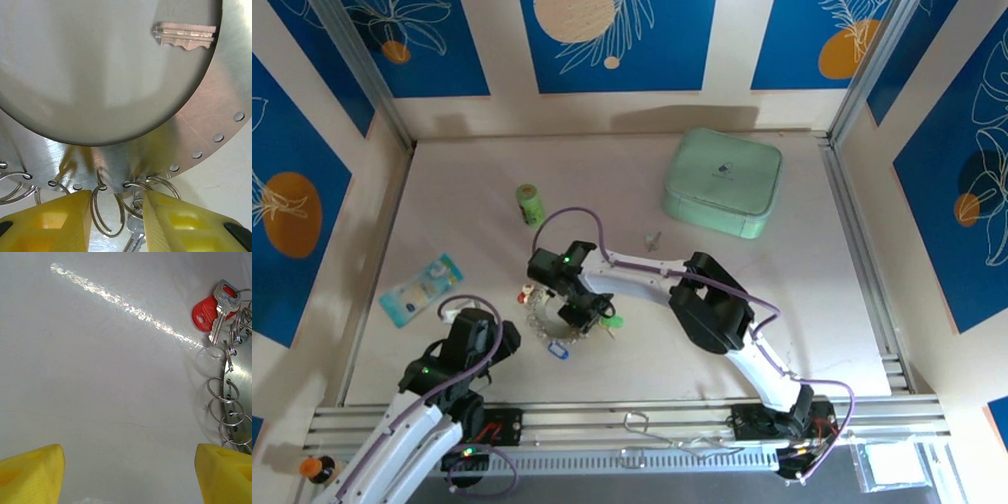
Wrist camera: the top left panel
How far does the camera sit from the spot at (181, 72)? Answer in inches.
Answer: The spot at (181, 72) sits about 3.1 in away.
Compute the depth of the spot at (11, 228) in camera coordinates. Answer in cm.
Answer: Approximately 5.9 cm.
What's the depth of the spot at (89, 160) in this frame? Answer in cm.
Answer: Maybe 9.2 cm.
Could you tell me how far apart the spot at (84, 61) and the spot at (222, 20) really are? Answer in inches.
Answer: Roughly 2.0 in in a straight line.
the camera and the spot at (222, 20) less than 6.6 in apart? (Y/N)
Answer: Y.
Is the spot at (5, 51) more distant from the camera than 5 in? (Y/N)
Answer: N.
